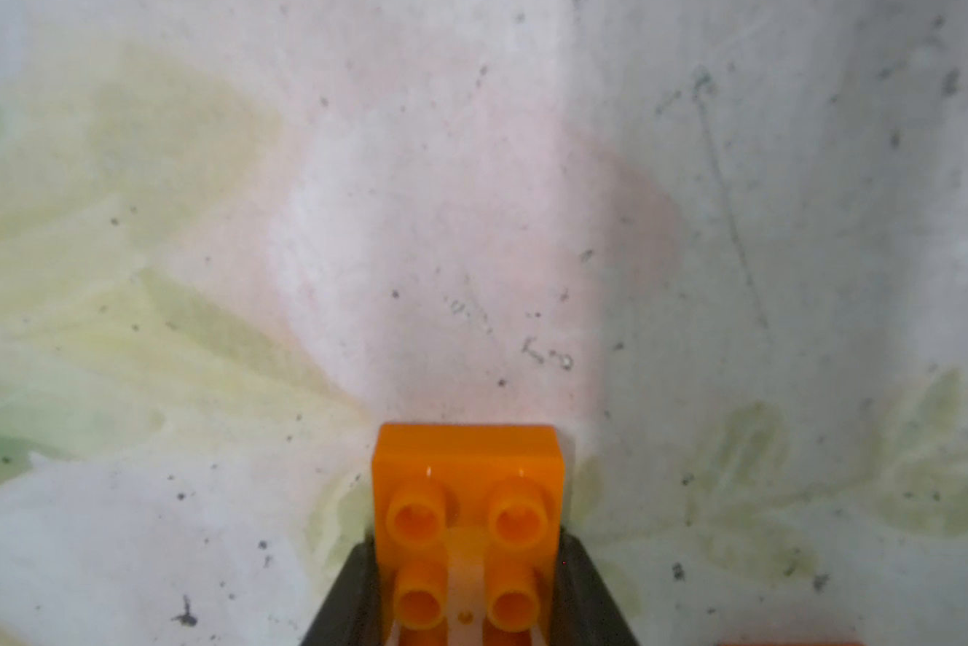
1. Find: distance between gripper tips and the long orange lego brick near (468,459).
About 2.8 cm
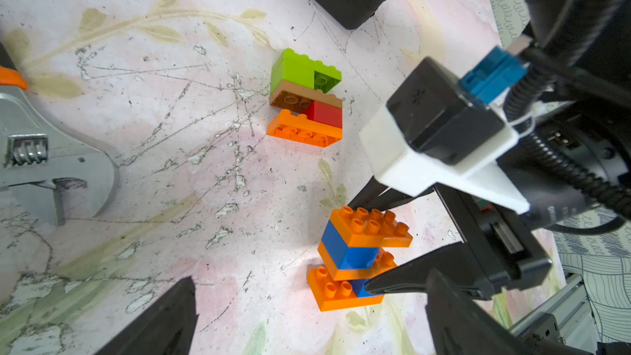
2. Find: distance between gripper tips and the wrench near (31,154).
About 16.8 cm
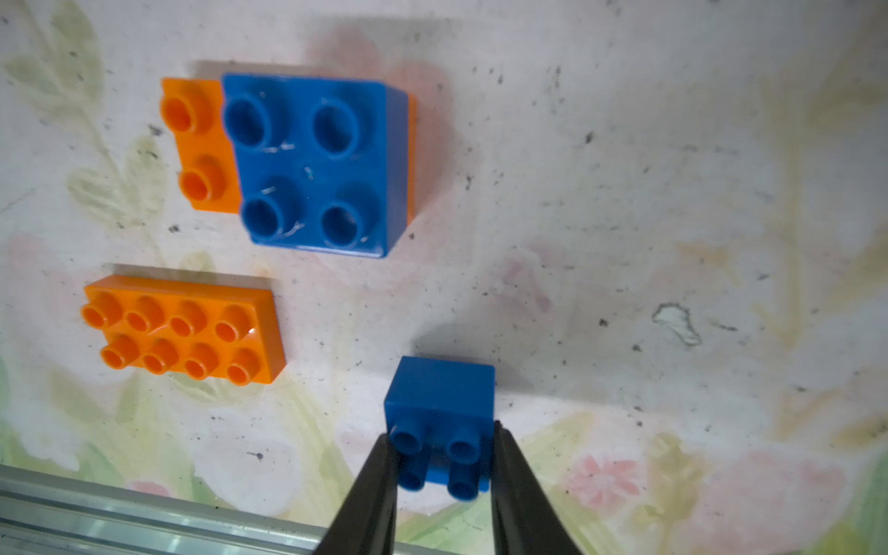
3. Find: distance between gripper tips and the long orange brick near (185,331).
About 9.3 cm
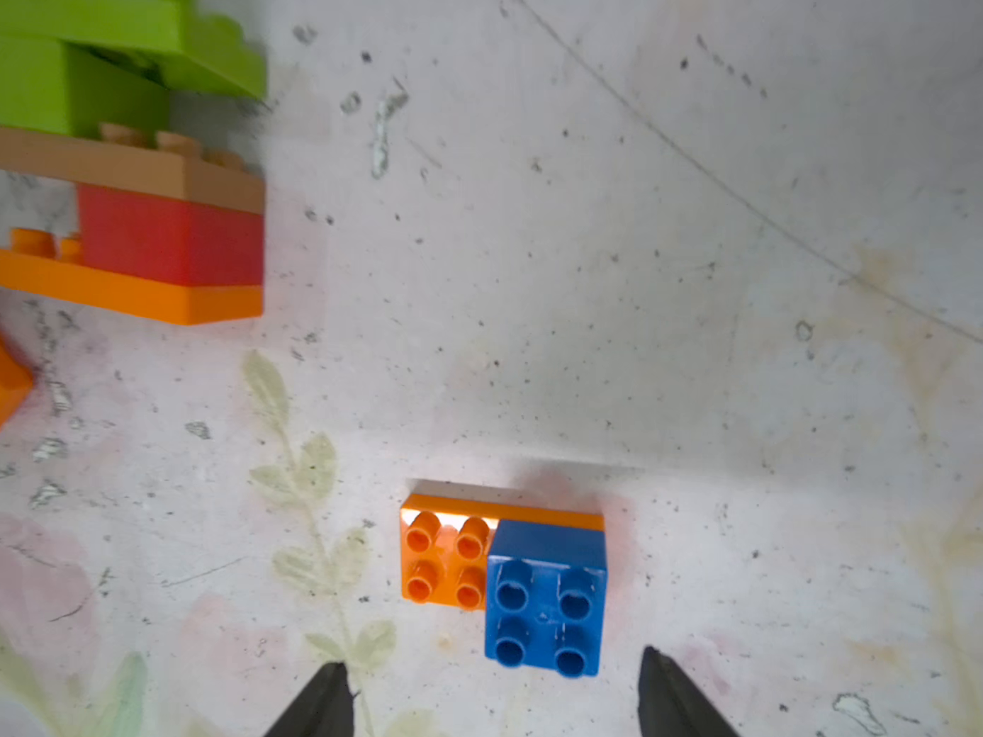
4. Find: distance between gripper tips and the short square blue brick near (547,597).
About 3.5 cm
